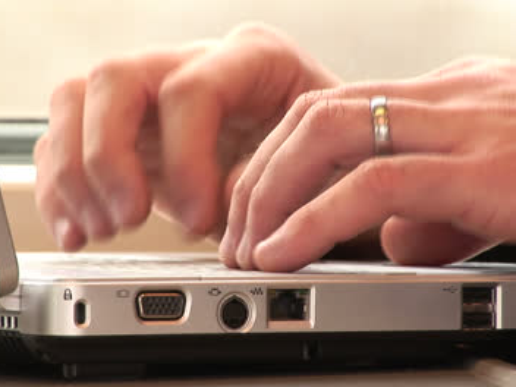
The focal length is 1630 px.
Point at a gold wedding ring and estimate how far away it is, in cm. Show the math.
Pixel: (380, 125)
Edges: (378, 96), (383, 154)
Span in pixels = √((383 - 378)² + (154 - 96)²) = 58 px
Actual span ≈ 2.1 cm
Depth = focal length × actual span / span in pixels = 1630 × 2.1 / 58 = 59.0 cm
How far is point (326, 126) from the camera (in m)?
0.583
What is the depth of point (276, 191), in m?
0.604
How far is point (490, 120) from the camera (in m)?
0.589
